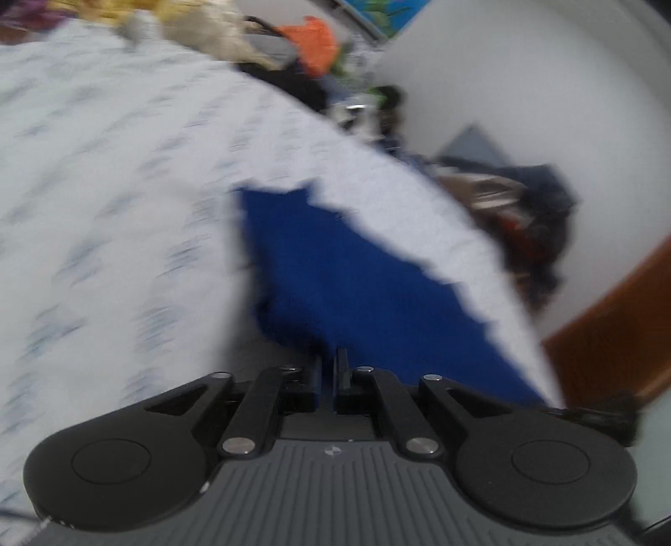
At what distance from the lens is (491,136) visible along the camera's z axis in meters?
2.083

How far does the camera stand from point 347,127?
0.833 m

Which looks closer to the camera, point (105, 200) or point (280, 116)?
point (105, 200)

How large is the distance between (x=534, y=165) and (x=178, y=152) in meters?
2.383

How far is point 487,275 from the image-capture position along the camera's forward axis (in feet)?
2.725

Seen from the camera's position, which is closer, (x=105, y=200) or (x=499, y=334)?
(x=105, y=200)

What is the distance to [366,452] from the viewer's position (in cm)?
5.8

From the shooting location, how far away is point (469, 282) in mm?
671

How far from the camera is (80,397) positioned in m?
0.117

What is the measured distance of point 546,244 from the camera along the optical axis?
1.582 meters

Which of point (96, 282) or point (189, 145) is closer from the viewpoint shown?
point (96, 282)

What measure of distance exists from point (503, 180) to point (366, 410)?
1.935 meters

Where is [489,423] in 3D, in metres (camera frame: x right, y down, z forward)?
(0.039, 0.035, 0.062)

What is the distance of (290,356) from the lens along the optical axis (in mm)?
232

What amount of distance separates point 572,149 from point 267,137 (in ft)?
7.647

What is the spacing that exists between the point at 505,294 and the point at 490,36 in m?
2.692

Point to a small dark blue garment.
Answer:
[336,277]

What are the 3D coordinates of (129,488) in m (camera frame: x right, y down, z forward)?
(-0.037, 0.038, 0.039)
